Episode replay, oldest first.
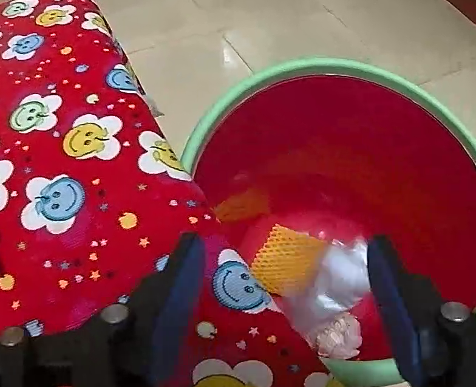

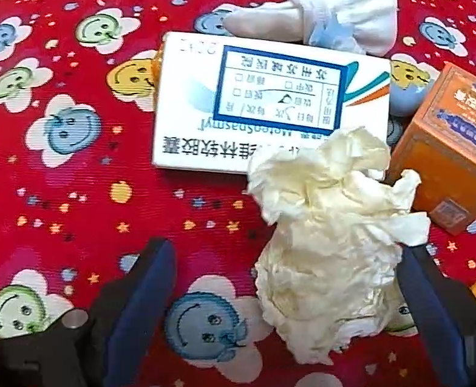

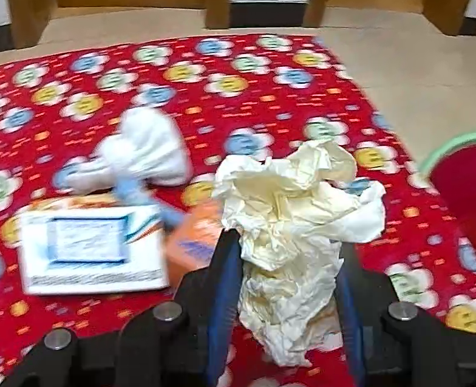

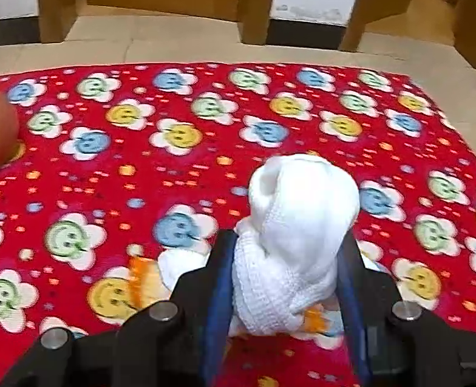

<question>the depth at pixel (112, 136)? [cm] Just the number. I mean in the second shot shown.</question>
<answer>16.0</answer>
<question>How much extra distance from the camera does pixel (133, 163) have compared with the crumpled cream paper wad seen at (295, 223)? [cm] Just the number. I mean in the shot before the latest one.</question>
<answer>14.3</answer>
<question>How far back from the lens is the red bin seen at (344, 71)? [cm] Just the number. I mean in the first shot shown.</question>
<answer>28.5</answer>
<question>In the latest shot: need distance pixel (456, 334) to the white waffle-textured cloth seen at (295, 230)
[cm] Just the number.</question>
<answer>5.2</answer>
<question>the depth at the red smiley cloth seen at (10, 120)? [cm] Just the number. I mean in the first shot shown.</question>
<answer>21.2</answer>
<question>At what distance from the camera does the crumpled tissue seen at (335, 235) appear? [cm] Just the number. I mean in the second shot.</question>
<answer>10.1</answer>
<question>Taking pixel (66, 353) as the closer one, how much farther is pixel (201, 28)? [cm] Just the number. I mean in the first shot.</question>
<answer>113.6</answer>
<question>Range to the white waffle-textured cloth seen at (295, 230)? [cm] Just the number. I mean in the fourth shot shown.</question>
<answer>10.3</answer>
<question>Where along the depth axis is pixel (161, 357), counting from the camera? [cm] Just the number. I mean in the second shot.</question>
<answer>12.0</answer>
